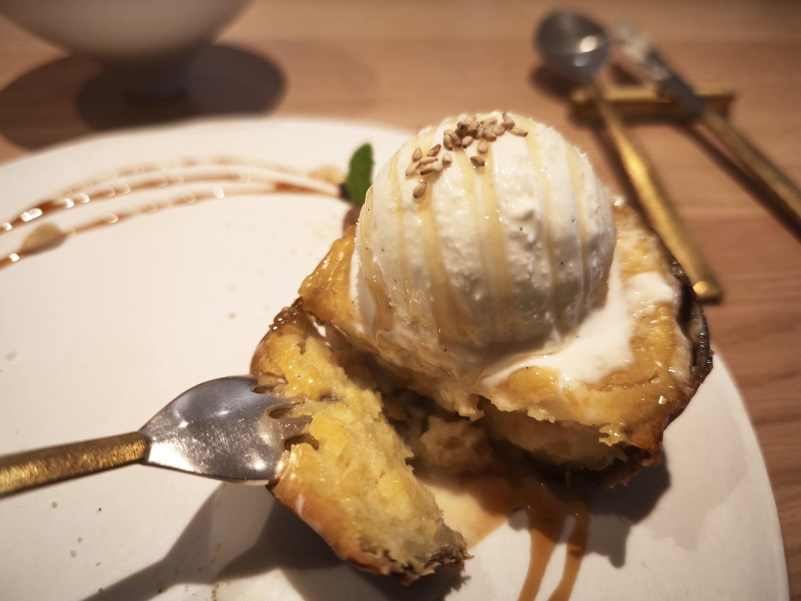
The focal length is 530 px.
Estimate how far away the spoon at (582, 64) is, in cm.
23.3
